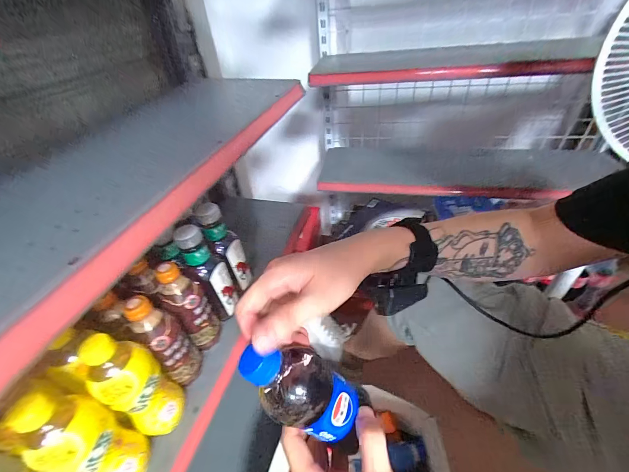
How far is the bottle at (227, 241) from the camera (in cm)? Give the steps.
Endpoints: (199, 204), (250, 284)
Real span ≈ 18.3 cm
Span in pixels = sqrt((250 - 199)^2 + (284 - 204)^2) = 95 px
Focal length ≈ 300 px
Distance from the camera = focal length * real span / span in pixels = 300 * 18.3 / 95 = 57.8 cm
